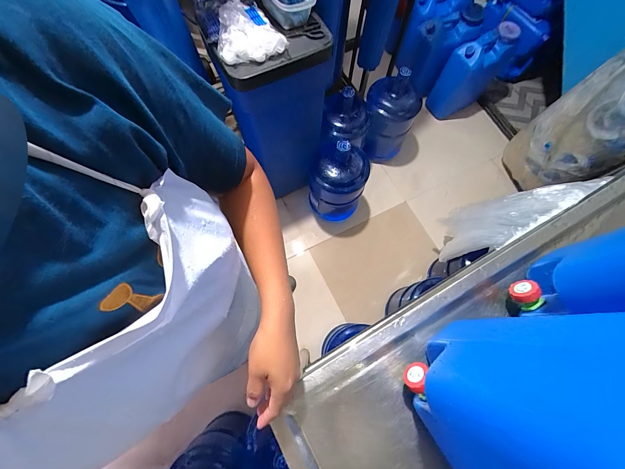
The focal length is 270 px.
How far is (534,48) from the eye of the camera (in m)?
1.539

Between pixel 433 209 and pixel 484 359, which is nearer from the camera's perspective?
pixel 484 359

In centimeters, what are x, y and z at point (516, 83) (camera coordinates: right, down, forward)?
(134.6, -99.3, 178.6)

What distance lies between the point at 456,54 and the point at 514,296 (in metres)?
1.492

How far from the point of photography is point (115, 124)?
166 millimetres

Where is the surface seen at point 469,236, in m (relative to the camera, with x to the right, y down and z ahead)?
(0.595, 0.008, 1.028)

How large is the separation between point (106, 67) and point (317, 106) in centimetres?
87.2

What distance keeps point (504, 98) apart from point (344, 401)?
221.9 cm

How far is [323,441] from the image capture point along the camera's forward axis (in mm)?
405

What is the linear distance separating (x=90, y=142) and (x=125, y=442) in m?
0.246

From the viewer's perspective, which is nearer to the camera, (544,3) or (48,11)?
(48,11)

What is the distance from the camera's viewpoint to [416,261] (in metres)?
1.476

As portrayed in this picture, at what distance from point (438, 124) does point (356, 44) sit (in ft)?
2.790

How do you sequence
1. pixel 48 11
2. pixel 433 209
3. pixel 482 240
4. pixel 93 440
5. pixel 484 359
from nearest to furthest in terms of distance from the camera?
1. pixel 48 11
2. pixel 93 440
3. pixel 484 359
4. pixel 482 240
5. pixel 433 209

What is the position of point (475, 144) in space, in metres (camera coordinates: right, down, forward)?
(0.972, -0.534, 1.616)

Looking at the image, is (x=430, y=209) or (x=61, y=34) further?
(x=430, y=209)

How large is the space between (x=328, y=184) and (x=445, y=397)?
866 millimetres

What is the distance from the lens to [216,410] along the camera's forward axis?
4.013ft

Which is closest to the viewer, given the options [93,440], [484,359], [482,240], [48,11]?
[48,11]

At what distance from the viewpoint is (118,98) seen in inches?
6.60

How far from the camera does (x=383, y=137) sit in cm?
142.8

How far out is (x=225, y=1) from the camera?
29.25 inches

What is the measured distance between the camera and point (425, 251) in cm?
145.2
